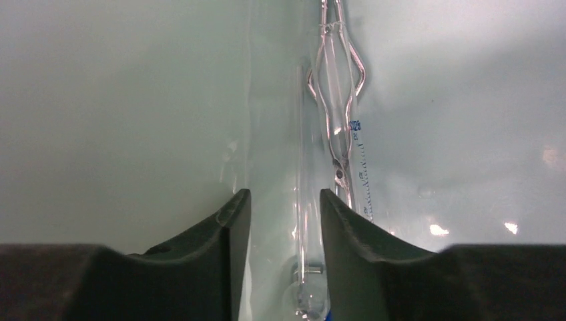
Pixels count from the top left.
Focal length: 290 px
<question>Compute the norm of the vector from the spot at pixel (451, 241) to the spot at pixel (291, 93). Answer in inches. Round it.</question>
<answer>5</answer>
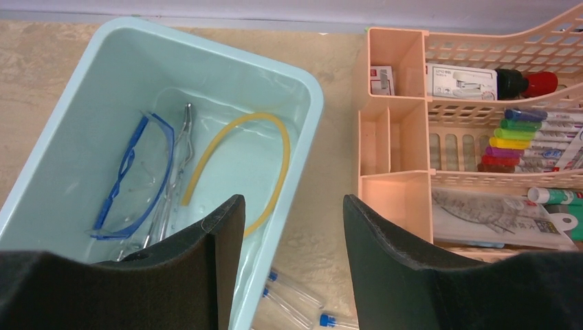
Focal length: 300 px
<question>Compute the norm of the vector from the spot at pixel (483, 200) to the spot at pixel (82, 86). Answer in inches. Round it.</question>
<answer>18</answer>
